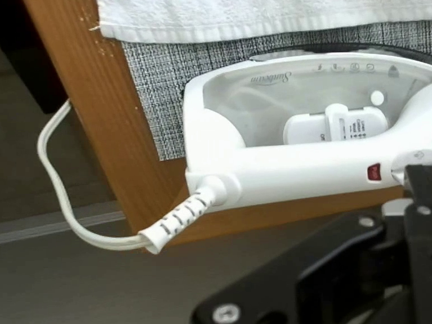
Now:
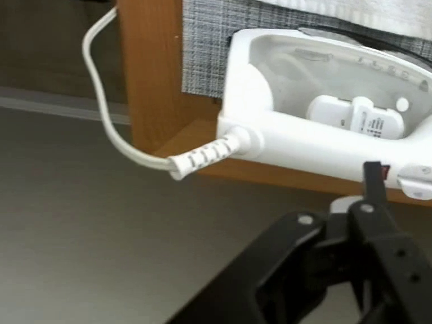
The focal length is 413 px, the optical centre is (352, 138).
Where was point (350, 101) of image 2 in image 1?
[322, 113]
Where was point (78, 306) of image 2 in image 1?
out of view
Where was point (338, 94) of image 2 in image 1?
[308, 110]
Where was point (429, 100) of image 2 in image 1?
[404, 84]
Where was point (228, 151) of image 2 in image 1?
[203, 205]
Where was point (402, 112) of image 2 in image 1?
[380, 106]
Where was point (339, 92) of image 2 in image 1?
[309, 107]
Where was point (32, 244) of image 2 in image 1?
out of view
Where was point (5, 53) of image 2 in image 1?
[11, 181]
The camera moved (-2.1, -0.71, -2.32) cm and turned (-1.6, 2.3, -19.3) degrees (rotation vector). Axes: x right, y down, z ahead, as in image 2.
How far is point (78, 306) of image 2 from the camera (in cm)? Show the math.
Match in image 1: out of view, so can't triangulate
Depth: about 55.5 cm
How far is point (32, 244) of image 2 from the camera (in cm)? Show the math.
Match in image 1: out of view, so can't triangulate
Depth: about 64.0 cm
